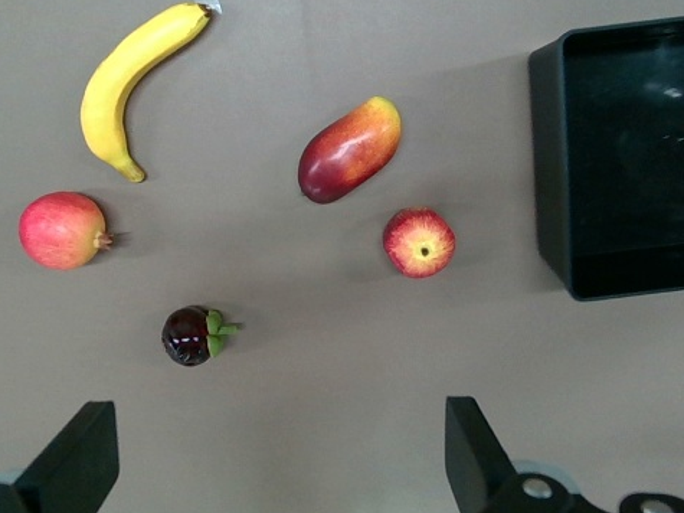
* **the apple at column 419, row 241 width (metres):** 0.064
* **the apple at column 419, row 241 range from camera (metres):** 0.536
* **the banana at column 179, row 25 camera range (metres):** 0.521
